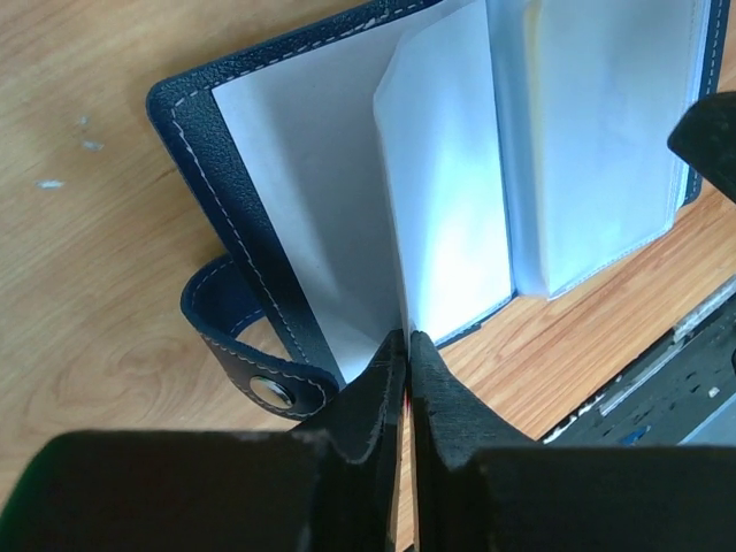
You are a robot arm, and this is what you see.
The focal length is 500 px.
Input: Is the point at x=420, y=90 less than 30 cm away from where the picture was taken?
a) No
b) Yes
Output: b) Yes
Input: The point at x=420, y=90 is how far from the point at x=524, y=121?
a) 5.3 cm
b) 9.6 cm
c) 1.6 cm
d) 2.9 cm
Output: d) 2.9 cm
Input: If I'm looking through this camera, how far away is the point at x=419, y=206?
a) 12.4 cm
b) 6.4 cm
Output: a) 12.4 cm
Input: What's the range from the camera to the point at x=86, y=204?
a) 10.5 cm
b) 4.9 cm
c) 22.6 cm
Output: a) 10.5 cm
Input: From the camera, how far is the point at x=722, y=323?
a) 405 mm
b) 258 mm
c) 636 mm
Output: b) 258 mm
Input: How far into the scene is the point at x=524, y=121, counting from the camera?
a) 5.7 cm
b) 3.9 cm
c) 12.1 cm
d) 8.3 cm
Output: c) 12.1 cm
